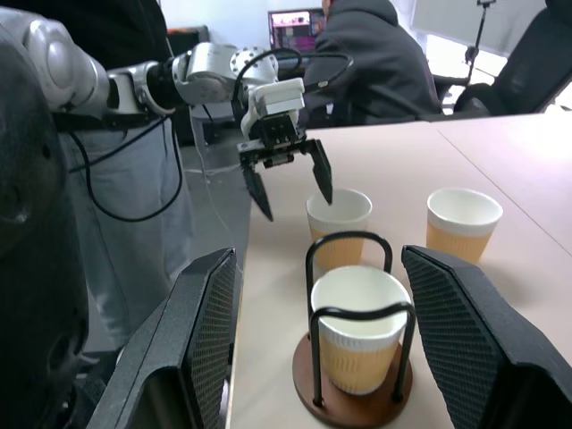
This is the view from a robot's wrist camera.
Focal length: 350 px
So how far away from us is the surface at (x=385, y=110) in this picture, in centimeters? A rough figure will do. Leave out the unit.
112

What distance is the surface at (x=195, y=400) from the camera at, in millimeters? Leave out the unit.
64

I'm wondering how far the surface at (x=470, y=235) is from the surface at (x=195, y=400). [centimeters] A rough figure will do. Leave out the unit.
35

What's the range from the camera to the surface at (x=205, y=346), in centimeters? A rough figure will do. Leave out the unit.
7

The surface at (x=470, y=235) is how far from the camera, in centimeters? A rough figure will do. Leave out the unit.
35

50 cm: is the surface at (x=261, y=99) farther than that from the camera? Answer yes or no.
No

